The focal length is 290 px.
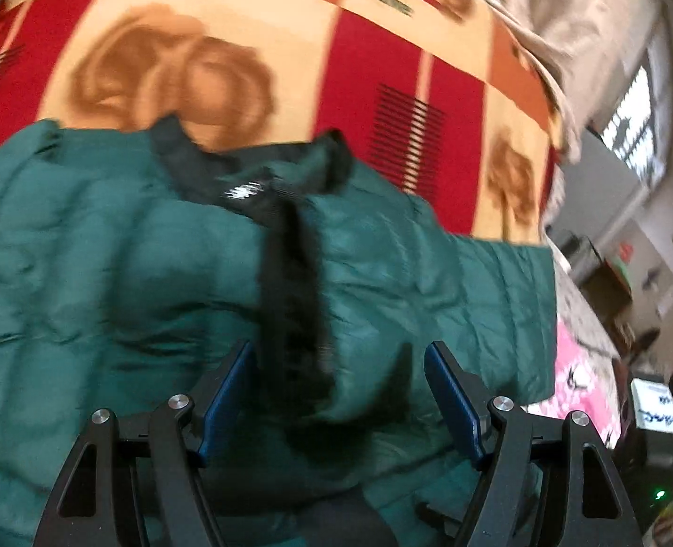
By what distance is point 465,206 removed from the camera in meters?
0.378

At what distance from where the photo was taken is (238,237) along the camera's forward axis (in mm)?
153

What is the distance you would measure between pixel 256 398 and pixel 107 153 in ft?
0.620

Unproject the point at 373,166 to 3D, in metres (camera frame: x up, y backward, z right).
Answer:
(0.114, -0.294, 0.039)

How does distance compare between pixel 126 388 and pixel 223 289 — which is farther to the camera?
pixel 223 289

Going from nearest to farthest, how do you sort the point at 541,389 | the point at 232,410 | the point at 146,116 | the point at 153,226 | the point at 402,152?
the point at 232,410 → the point at 153,226 → the point at 146,116 → the point at 541,389 → the point at 402,152

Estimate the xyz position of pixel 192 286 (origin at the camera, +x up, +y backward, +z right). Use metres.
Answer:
(-0.006, -0.126, -0.069)

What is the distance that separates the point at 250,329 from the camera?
0.135 meters

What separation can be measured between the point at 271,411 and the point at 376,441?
6.5 cm

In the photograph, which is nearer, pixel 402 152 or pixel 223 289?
pixel 223 289

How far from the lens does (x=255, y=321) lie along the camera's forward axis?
13.8 cm

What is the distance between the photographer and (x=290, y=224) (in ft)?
0.495

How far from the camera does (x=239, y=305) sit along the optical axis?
0.136 meters

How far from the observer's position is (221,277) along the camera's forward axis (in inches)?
5.41

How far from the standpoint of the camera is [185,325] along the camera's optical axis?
0.117 m

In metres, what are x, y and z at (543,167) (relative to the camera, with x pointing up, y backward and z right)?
(0.213, -0.441, 0.412)

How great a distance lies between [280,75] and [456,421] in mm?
280

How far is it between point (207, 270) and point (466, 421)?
0.128 metres

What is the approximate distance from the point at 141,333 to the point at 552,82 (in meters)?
0.765

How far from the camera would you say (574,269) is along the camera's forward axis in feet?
2.376

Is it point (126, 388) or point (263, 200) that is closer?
point (126, 388)

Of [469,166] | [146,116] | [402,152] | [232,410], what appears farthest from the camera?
[469,166]

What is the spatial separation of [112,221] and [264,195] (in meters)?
0.109
